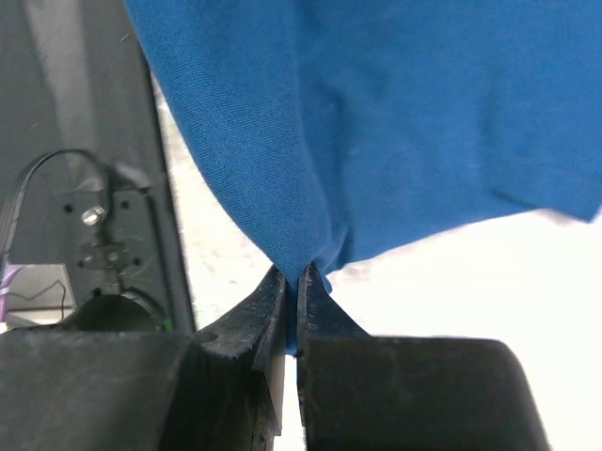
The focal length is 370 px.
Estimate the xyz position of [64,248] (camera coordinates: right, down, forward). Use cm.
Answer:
(-17.0, 1.7, 25.4)

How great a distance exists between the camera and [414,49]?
21.3 centimetres

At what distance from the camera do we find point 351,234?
24.5 centimetres

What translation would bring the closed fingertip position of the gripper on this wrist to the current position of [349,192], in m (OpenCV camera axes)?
(0.032, -0.039, 0.089)

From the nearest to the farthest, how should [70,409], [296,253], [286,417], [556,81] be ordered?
[70,409], [286,417], [296,253], [556,81]

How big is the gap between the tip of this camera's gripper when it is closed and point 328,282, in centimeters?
11.3

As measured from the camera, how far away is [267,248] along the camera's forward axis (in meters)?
0.134

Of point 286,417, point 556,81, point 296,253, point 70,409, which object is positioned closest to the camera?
point 70,409

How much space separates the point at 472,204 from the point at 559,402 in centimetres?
17.8

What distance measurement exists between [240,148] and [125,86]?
145mm

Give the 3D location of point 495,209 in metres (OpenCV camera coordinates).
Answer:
(0.120, -0.009, 0.237)

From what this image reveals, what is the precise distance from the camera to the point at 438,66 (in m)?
0.215

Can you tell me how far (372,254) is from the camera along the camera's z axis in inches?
9.82

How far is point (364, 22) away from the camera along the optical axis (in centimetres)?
20.9

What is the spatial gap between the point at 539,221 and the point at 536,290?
5.1 cm

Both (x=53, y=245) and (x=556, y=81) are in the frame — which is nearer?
(x=556, y=81)

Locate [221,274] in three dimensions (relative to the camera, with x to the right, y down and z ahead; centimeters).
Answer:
(-6.2, 3.6, 26.3)

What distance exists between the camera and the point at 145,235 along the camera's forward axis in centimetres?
24.8

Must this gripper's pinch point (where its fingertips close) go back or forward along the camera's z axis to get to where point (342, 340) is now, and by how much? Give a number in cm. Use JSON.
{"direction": "back", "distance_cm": 11.6}

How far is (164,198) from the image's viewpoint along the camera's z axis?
24.9cm

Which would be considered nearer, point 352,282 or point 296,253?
point 296,253

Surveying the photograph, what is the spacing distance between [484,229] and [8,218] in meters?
0.329

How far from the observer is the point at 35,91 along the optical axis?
0.764 ft

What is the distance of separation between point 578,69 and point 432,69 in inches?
3.31

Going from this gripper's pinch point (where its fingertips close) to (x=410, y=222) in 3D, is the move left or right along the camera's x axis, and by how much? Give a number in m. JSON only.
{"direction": "right", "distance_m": 0.072}

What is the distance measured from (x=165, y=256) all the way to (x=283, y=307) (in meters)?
0.181
